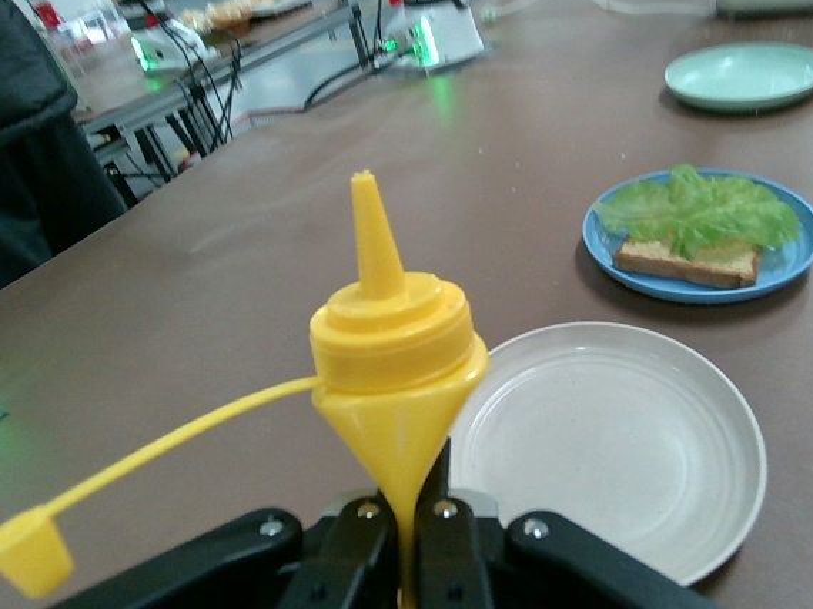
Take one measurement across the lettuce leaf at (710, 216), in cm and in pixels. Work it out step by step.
Real span ~ 15.8 cm
Edge pixels: (614, 195), (798, 235)
Span in pixels = sqrt((798 - 614)**2 + (235 - 195)**2) = 188 px
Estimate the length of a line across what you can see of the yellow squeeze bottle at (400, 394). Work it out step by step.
Real span ~ 3.3 cm
Edge pixels: (317, 370), (459, 411)
Span in pixels = sqrt((459 - 317)**2 + (411 - 370)**2) = 148 px
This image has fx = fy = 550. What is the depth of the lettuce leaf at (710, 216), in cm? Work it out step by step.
Depth = focal length * real span / span in pixels = 550 * 15.8 / 188 = 46.2 cm
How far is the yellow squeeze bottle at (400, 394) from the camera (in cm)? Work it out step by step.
Depth = focal length * real span / span in pixels = 550 * 3.3 / 148 = 12.3 cm
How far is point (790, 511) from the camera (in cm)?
30.7
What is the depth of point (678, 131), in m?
0.695
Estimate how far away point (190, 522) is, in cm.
37.1
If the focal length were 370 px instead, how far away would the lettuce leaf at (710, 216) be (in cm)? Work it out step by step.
Depth = focal length * real span / span in pixels = 370 * 15.8 / 188 = 31.1 cm
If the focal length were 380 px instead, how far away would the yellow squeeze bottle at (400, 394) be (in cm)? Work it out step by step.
Depth = focal length * real span / span in pixels = 380 * 3.3 / 148 = 8.5 cm
